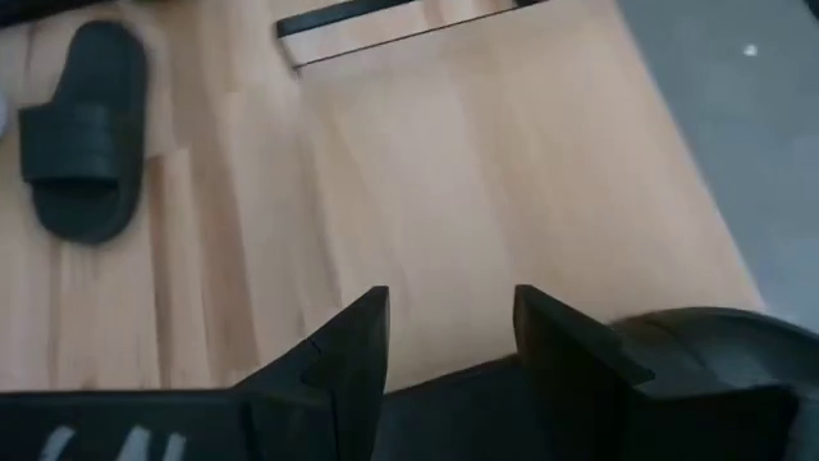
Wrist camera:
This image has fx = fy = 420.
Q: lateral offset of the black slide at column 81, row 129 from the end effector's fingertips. 306 mm to the left.
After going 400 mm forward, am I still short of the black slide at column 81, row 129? No.
